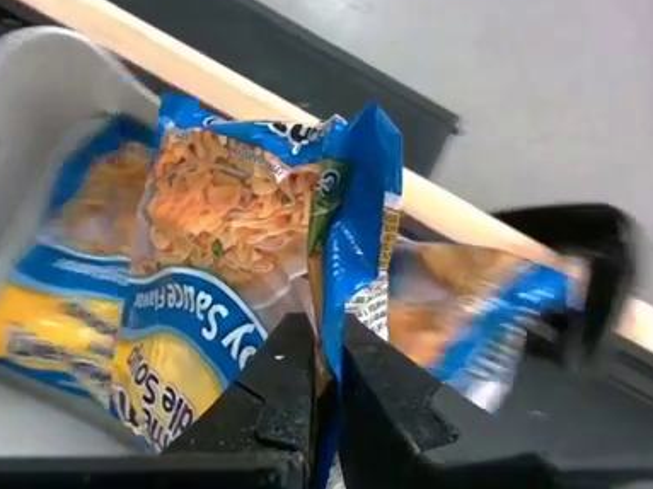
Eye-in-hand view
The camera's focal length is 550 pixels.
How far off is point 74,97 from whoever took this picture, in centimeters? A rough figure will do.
The depth is 21 centimeters.
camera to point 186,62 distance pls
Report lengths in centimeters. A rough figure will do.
24 centimeters or so.
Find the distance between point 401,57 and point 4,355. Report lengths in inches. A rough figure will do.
roughly 41 inches
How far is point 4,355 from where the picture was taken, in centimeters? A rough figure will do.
The camera is 21 centimeters from point 4,355.
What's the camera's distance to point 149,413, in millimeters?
Its depth is about 137 millimeters.
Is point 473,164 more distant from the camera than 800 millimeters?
yes
